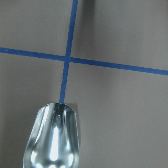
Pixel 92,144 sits 0.335 m from the camera.
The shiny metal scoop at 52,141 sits 0.304 m from the camera.
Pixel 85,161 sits 0.335 m from the camera.
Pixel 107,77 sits 0.333 m from the camera.
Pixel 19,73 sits 0.328 m from the camera.
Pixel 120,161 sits 0.337 m from the camera.
